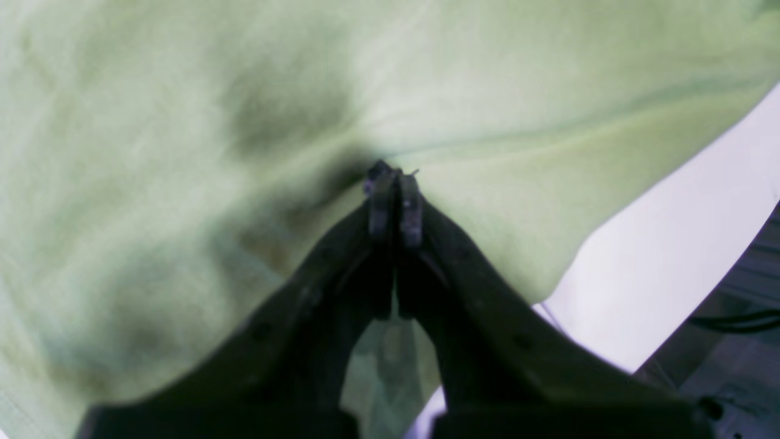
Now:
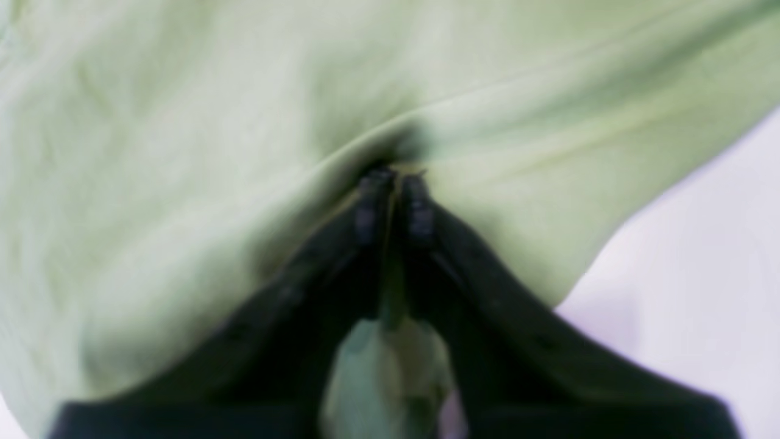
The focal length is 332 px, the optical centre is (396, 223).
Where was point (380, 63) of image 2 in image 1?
out of view
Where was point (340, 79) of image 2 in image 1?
out of view
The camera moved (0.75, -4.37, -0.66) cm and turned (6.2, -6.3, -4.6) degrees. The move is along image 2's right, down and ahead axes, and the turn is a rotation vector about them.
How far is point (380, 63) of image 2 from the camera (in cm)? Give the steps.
Same point in image 1: out of view, so can't triangulate
Depth by eye ≈ 12.1 cm
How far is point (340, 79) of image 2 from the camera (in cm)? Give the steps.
Same point in image 1: out of view, so can't triangulate
Depth by eye ≈ 12.2 cm
